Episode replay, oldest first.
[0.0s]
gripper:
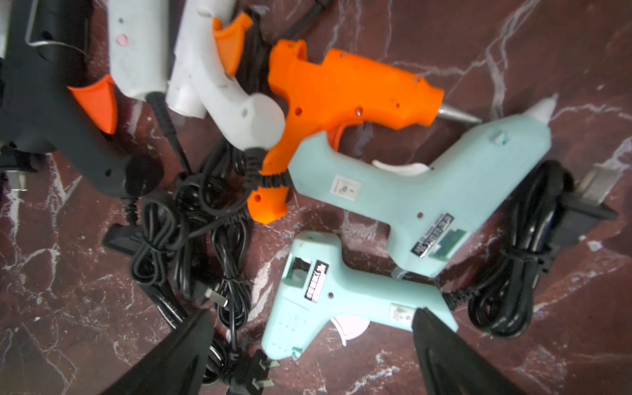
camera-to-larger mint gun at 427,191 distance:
12.4 cm
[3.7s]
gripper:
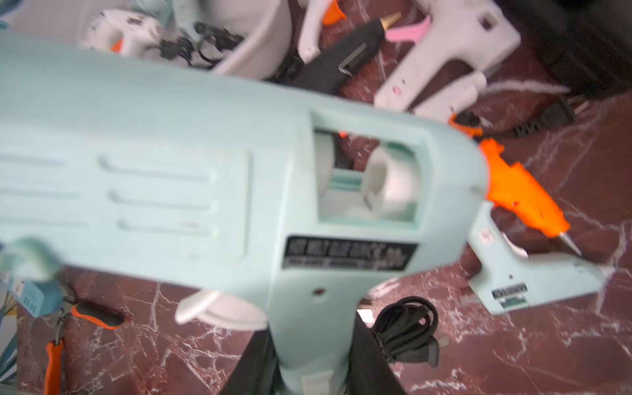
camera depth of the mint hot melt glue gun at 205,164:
4.1 cm
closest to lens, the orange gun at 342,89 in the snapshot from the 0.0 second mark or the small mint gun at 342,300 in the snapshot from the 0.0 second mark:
the orange gun
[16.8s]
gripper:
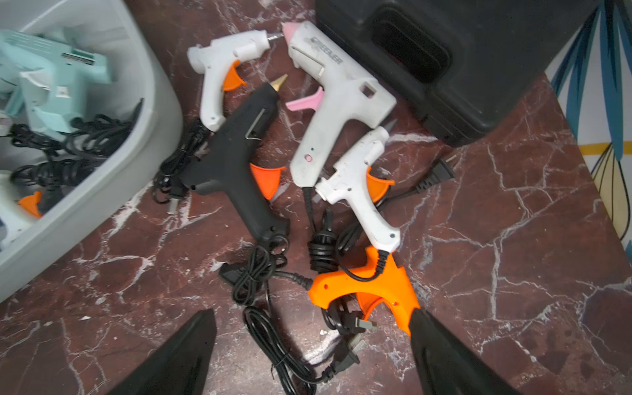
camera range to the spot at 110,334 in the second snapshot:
39.0 cm
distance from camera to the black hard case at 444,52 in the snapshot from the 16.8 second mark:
22.4 cm
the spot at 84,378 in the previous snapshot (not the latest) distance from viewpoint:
40.3 cm
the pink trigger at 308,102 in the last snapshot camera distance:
26.7 cm
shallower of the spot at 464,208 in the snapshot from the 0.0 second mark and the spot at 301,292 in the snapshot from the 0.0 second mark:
the spot at 464,208 in the snapshot from the 0.0 second mark
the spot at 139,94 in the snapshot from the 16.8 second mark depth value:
29.6 cm
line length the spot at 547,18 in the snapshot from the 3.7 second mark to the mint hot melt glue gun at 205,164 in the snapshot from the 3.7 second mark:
31.3 cm
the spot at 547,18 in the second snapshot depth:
19.8 cm
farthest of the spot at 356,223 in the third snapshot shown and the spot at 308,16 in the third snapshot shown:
the spot at 308,16 in the third snapshot shown
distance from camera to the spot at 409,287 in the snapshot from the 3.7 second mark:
25.9 cm
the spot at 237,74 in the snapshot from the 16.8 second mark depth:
29.8 cm
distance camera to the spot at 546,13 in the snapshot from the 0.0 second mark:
12.1 cm
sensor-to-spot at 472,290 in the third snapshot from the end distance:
14.2 cm
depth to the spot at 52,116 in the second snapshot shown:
3.6 cm
